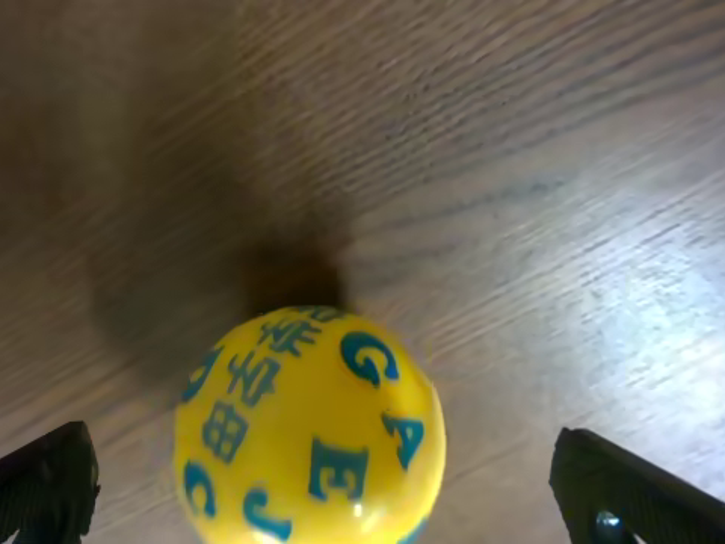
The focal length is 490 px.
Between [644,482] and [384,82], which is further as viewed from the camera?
[384,82]

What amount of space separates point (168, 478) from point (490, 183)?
14.4 cm

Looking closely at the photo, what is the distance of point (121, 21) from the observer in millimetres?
121

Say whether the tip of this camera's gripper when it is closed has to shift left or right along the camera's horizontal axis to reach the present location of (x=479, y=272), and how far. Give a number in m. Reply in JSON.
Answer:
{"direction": "right", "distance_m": 0.041}

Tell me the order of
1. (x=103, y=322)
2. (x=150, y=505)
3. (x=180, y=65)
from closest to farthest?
(x=180, y=65), (x=103, y=322), (x=150, y=505)

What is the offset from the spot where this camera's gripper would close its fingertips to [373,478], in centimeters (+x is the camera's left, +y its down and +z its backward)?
(-0.9, 0.6, -0.1)

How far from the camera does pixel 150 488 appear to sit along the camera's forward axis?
0.548 feet

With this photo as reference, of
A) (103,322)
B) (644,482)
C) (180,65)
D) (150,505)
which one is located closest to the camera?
(644,482)

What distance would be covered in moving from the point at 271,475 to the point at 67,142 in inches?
4.12

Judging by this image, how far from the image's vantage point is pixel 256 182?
0.136m

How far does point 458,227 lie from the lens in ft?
0.471

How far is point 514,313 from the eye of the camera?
0.503 ft

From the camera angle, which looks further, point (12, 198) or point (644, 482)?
point (12, 198)

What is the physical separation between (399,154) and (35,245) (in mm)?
109

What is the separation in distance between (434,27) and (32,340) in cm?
15.0

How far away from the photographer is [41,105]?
0.126 m

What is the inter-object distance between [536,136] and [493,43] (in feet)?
0.090

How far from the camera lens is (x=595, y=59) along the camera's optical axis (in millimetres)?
132

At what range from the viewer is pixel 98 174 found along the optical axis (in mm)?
132

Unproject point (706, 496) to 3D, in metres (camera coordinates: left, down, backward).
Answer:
(-0.047, 0.031, -0.069)

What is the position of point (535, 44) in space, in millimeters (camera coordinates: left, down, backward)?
(-45, -59, -129)

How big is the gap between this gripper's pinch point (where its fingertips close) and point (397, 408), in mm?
18

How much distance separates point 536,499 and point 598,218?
3.98 inches

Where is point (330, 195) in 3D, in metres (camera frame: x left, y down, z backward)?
(0.009, -0.022, -0.138)

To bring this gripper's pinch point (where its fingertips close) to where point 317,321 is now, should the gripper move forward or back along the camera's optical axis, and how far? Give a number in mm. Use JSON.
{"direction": "forward", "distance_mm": 18}

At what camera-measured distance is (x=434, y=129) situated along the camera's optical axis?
0.441 ft

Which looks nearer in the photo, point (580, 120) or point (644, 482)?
point (644, 482)
